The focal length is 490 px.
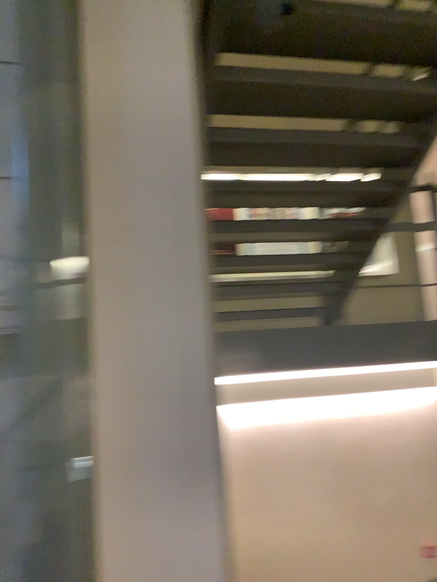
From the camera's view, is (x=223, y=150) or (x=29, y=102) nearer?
(x=29, y=102)

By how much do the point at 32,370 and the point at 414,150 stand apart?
2.60m

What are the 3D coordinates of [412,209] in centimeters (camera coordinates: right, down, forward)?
(170, -66, 423)

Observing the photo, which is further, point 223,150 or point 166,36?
point 223,150

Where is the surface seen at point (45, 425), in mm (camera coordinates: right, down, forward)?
(-489, 400, 1381)

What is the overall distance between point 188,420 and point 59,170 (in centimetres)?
85

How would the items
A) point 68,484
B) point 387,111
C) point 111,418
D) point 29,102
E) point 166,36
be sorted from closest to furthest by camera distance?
point 68,484 → point 111,418 → point 29,102 → point 166,36 → point 387,111

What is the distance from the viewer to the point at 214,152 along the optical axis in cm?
268

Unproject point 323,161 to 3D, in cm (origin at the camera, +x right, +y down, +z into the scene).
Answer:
(63, -74, 291)

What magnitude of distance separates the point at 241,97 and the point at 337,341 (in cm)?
229

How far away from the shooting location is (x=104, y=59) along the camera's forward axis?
1499mm

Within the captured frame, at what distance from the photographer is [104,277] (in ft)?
4.65

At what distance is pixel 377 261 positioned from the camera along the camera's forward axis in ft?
11.8

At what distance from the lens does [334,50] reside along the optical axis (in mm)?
2373

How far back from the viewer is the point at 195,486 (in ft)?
4.59

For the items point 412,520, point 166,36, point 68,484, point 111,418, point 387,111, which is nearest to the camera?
point 68,484

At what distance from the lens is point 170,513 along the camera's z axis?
54.7 inches

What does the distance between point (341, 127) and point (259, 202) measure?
66 centimetres

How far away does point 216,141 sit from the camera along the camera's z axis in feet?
8.57

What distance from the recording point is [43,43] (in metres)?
1.53

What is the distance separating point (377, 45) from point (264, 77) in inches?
22.5

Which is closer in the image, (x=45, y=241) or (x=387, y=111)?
(x=45, y=241)

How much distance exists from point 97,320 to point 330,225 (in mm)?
2166
